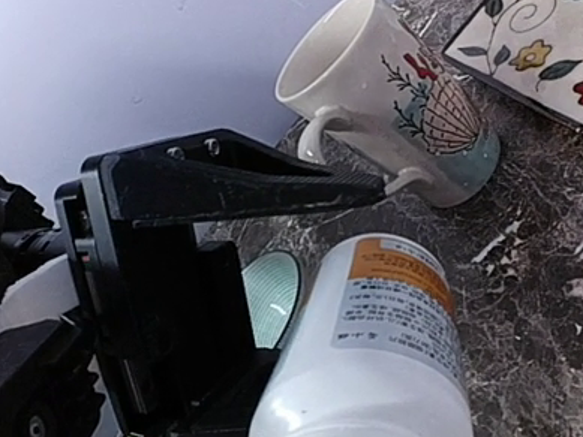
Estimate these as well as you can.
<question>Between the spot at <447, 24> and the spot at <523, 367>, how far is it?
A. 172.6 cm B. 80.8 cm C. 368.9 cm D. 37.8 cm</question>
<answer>D</answer>
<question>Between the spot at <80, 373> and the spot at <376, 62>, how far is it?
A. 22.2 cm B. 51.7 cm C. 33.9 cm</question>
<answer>A</answer>
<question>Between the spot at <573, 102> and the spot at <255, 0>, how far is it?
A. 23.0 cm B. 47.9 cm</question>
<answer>B</answer>
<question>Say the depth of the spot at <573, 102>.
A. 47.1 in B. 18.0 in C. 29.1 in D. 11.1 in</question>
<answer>D</answer>
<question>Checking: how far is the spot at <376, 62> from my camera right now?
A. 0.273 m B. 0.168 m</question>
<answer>A</answer>
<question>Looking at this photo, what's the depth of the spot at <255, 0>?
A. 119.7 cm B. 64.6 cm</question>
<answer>B</answer>
